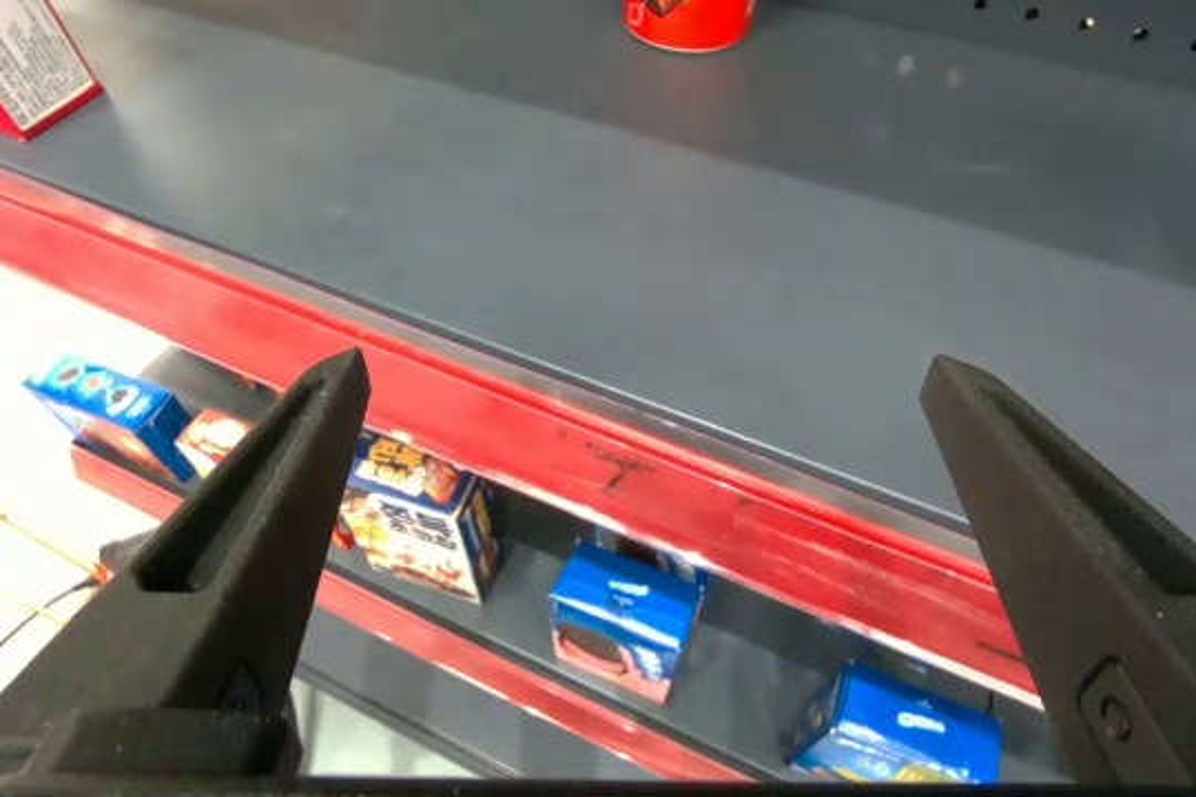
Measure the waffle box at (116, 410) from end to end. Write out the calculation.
Actual size ≈ 13.9 cm
Endpoints: (38, 374), (177, 439)
Size in pixels = √((177 − 38)² + (439 − 374)²) = 153 px
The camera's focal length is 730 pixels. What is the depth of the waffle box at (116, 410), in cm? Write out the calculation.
Distance from the camera = focal length × actual size / size in pixels = 730 × 13.9 / 153 = 66.3 cm
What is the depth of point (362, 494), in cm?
52.9
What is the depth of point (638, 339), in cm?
27.7
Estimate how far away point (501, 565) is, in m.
0.629
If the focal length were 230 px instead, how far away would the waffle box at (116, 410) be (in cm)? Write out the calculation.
Distance from the camera = focal length × actual size / size in pixels = 230 × 13.9 / 153 = 20.9 cm
